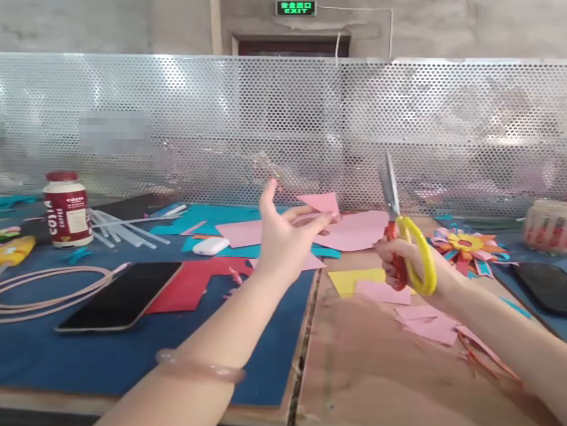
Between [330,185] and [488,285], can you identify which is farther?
[330,185]

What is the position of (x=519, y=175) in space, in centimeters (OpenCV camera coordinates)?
(60.3, -12.2, 72.5)

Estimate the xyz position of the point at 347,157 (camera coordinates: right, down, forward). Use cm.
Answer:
(16.0, -18.2, 75.2)

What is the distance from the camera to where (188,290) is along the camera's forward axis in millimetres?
446

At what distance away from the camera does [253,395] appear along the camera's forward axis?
11.16 inches

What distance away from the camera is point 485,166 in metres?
0.720

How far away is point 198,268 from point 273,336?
20.5cm

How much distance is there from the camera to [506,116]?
0.636 metres

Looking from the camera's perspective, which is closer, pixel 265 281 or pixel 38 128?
pixel 265 281

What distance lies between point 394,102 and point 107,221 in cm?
73.6

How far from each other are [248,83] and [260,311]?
0.763 meters

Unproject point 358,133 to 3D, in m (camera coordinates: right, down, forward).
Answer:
(0.181, -0.256, 0.720)

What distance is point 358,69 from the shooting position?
0.653 metres

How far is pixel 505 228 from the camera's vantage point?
0.679m

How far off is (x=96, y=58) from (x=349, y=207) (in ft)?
3.241

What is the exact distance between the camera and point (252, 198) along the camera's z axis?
891 mm

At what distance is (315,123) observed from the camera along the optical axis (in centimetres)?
74.2

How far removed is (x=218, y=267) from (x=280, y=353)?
21.6 cm

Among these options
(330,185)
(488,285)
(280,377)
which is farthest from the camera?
(330,185)

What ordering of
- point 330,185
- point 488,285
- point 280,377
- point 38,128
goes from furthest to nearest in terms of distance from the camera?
1. point 38,128
2. point 330,185
3. point 488,285
4. point 280,377

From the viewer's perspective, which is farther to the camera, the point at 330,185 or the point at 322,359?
the point at 330,185

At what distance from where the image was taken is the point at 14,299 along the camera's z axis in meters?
0.454

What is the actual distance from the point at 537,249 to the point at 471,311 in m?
0.397
